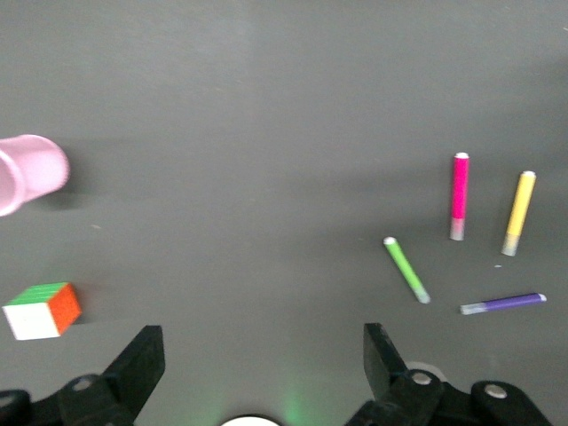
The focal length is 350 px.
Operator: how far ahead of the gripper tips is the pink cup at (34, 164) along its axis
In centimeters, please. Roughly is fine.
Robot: 27 cm
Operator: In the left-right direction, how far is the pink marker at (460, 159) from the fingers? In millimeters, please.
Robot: right 256 mm
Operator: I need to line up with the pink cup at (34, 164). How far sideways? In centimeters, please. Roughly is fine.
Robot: left 30 cm
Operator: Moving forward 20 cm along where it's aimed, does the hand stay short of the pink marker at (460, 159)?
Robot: yes
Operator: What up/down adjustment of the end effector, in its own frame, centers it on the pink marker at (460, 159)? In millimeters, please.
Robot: up 115 mm
